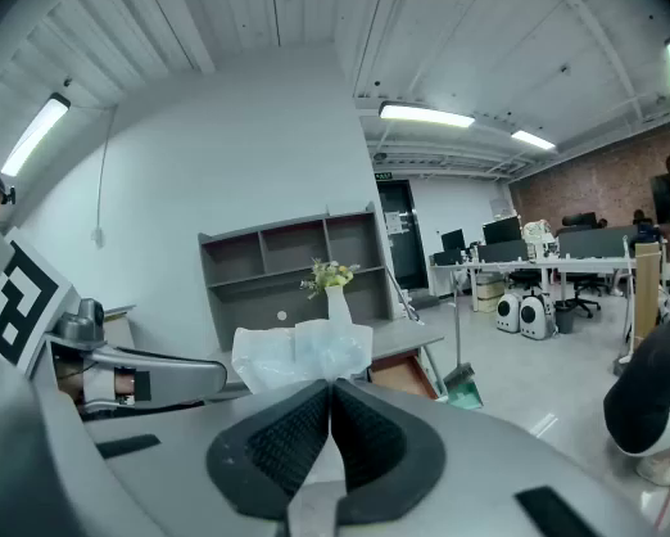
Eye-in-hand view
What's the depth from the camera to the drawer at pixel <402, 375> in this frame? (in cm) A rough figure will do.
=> The depth of the drawer at pixel <402, 375> is 64 cm.
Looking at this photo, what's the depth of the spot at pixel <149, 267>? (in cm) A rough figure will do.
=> The picture puts the spot at pixel <149, 267> at a depth of 89 cm.
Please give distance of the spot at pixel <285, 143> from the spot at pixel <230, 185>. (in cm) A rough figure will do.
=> The 3D distance between the spot at pixel <285, 143> and the spot at pixel <230, 185> comes to 40 cm.
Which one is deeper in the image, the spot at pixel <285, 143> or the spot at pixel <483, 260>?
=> Of the pair the spot at pixel <483, 260> and the spot at pixel <285, 143>, the one farther out is the spot at pixel <483, 260>.
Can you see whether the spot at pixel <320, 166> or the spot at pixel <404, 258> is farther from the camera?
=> Checking the spot at pixel <320, 166> against the spot at pixel <404, 258>, the farther from the camera turns out to be the spot at pixel <404, 258>.
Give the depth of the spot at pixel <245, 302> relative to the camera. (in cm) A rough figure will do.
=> The distance between the lens and the spot at pixel <245, 302> is 97 cm.
